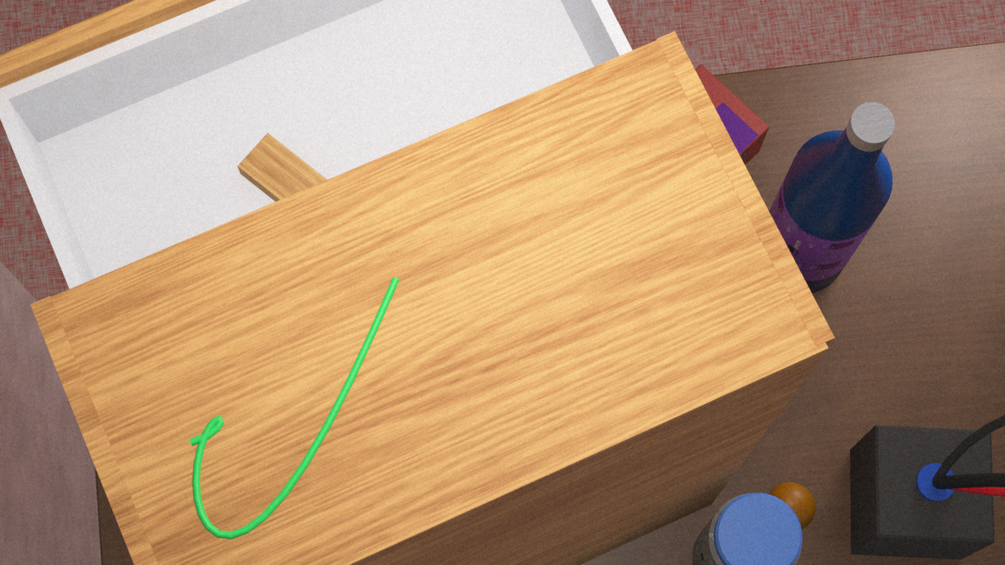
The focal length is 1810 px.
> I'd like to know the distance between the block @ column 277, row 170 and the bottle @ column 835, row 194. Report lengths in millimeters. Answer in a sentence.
A straight line from the block @ column 277, row 170 to the bottle @ column 835, row 194 would be 445 mm long.
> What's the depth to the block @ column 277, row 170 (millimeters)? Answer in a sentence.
Seen from the camera, the block @ column 277, row 170 lies at a depth of 1071 mm.
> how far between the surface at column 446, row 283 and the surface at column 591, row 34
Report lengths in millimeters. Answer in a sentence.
Between the surface at column 446, row 283 and the surface at column 591, row 34, the distance is 204 mm.
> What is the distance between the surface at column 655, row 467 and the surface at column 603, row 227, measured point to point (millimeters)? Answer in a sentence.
The straight-line distance between the surface at column 655, row 467 and the surface at column 603, row 227 is 194 mm.
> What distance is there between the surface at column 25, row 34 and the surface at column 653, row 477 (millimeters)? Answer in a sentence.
Measured point to point, the surface at column 25, row 34 and the surface at column 653, row 477 are 1525 mm apart.
